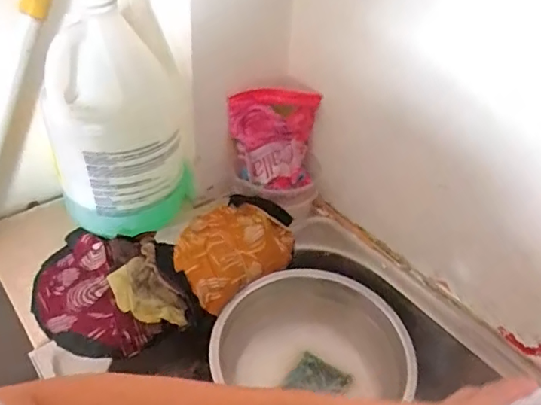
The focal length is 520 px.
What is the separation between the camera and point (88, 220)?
61.7 centimetres

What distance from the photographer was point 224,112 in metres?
0.617

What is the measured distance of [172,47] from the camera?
1.813 ft

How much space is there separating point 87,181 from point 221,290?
19.1 centimetres

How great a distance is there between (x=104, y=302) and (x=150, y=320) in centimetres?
5.5

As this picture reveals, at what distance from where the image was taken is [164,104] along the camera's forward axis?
21.71 inches

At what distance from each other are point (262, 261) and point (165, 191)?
140mm

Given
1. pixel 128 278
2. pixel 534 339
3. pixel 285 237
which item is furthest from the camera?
pixel 285 237

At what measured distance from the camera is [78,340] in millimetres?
531

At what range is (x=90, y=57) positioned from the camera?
0.507 metres

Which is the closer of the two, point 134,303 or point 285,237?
point 134,303

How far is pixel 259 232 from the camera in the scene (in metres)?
0.613

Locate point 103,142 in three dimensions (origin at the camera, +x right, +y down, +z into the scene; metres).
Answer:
(-0.171, -0.061, 0.532)

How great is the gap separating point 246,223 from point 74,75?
247 millimetres

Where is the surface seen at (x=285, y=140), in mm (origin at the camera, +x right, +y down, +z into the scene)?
(18, -78, 651)

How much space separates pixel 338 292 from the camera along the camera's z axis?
61.8 centimetres

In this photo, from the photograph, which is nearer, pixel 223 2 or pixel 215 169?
pixel 223 2

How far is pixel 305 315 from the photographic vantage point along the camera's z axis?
621mm

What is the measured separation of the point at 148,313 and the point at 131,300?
23mm

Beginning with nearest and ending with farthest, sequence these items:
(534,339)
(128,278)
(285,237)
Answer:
1. (534,339)
2. (128,278)
3. (285,237)

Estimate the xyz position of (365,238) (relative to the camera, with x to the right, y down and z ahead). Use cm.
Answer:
(11.9, 4.5, 65.1)

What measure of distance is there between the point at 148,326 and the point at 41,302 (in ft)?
0.391

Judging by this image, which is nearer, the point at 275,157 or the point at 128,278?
the point at 128,278
